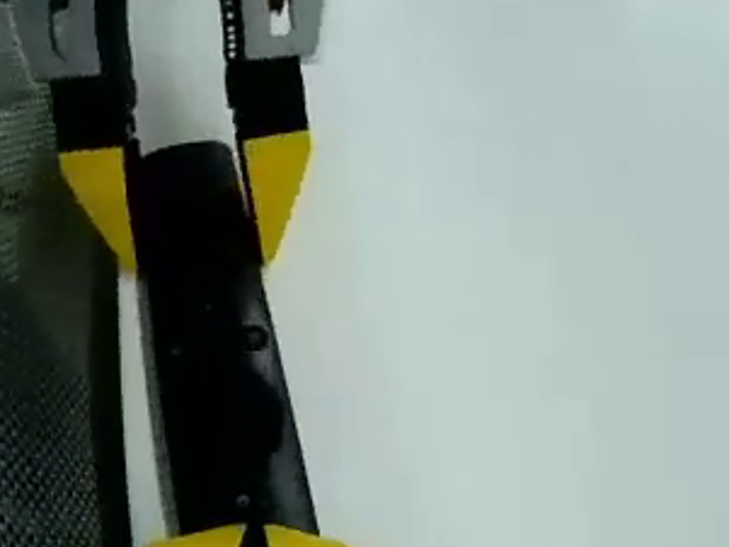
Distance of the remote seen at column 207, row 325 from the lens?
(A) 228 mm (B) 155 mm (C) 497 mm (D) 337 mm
B
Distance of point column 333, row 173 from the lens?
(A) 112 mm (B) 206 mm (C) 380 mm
B
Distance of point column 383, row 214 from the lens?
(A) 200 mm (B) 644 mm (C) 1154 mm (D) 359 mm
A
